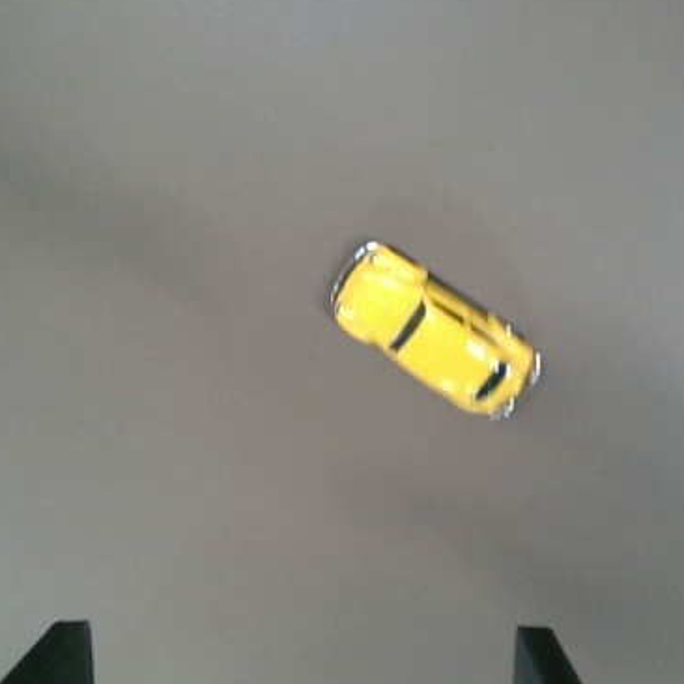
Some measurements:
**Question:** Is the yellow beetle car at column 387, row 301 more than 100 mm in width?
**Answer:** No

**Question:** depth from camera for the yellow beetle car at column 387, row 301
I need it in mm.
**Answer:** 352 mm

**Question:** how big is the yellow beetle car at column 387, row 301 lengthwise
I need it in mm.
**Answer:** 109 mm

